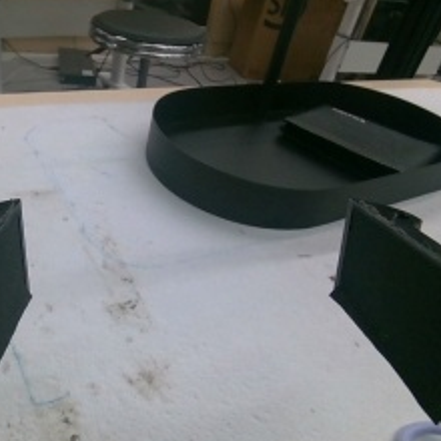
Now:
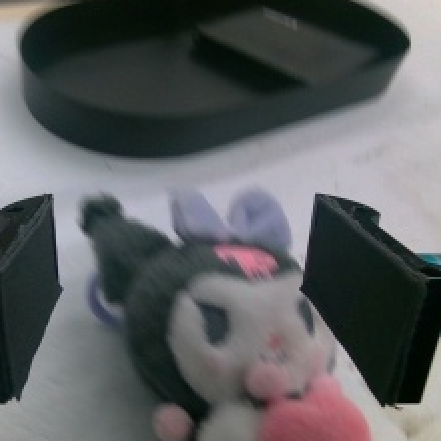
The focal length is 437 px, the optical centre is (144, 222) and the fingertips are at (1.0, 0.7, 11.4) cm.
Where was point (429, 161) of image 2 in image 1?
out of view
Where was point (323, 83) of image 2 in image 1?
[400, 171]
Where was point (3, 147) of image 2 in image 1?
[144, 208]
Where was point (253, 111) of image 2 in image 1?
[346, 191]
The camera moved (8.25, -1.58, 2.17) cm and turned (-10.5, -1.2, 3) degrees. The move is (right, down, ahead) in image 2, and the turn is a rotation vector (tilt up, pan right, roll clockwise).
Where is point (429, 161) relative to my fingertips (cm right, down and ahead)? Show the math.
Match in image 1: out of view, so can't triangulate
Estimated depth ≈ 26.9 cm
Right of the camera ≈ 17.8 cm
Down from the camera ≈ -3.8 cm
From the fingertips = (right, down, depth) - fingertips = (17.8, -3.8, 26.9) - (1.0, 0.7, 11.4) = (16.8, -4.5, 15.5) cm
Is that point where the fingertips would close? no
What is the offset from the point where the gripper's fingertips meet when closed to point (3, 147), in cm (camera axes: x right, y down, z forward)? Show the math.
Match in image 1: (144, 208)
Lens distortion: small
Without the rotation = (144, 208) rotated by (10.5, 1.2, -3) degrees = (150, 126)
Parallax in x = 150 - 3 = 147 px
Pixels from centre = 150 - 144 = 6 px
Depth = (focal length · move right - pixels from centre · move ahead) / parallax = (437 · 8.25 - 6 · 2.17) / 147 = (3605.25 - 13.02) / 147 = 3592.23 / 147 = 24.4 cm
Right of the camera = (x - centre x) · depth / focal length = (3 - 144) · 24.4 / 437 = -7.9 cm
Down from the camera = (y - centre y) · depth / focal length = (147 - 222) · 24.4 / 437 = -4.2 cm
From the fingertips = (right, down, depth) - fingertips = (-7.9, -4.2, 24.4) - (1.0, 0.7, 11.4) = (-8.9, -4.9, 13.0) cm
Is that point where the fingertips would close? no
